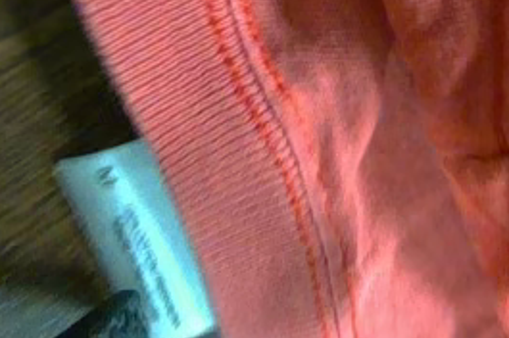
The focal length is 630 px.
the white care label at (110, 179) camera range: 0.093 m
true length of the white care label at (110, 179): 0.033 m
